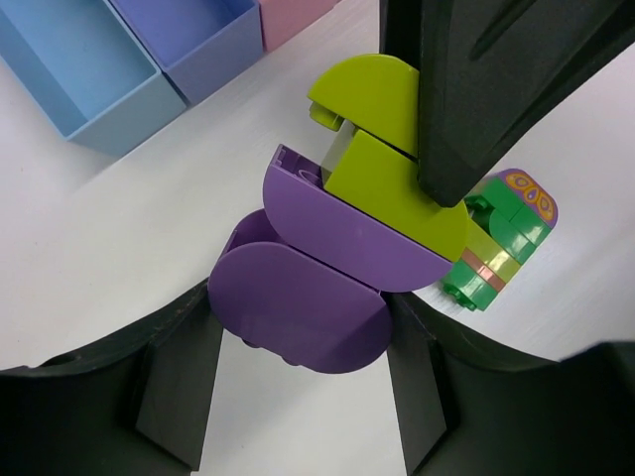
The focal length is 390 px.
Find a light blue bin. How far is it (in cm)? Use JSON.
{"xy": [71, 50], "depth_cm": 29.9}
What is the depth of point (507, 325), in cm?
33.6
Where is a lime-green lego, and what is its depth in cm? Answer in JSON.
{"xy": [369, 89], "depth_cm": 9.7}
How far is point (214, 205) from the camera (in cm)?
31.3
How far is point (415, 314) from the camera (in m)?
0.102
